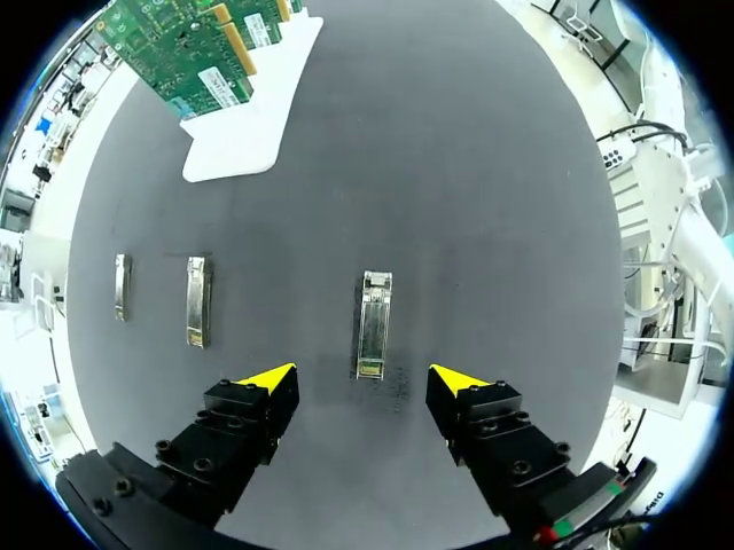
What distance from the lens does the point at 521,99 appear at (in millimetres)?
143

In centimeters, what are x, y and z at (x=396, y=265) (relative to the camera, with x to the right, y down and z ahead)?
(1.5, -0.7, 13.0)

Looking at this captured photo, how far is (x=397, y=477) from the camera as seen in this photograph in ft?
0.39

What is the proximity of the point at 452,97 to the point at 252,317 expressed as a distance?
211mm

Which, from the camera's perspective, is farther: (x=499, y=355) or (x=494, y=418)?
(x=499, y=355)

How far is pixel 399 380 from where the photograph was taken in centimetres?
12.5

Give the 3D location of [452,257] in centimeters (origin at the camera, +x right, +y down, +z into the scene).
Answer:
(4.7, -1.2, 13.1)

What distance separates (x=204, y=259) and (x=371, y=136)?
0.427 ft

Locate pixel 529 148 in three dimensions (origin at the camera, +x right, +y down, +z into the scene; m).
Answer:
(0.125, -0.103, 0.138)

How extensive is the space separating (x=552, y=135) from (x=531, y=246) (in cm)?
12.2

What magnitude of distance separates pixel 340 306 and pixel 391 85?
6.62 inches

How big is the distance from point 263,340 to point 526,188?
0.653ft

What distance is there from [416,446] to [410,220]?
0.14 meters

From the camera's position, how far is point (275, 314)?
0.13 meters

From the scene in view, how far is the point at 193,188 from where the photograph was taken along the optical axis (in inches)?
5.30

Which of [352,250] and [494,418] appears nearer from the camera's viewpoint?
[494,418]

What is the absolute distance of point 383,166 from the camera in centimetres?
13.5

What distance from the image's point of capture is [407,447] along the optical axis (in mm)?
121

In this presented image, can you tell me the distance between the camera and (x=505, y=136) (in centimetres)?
13.9

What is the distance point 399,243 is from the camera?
13.1cm

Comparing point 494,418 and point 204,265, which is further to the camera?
point 204,265
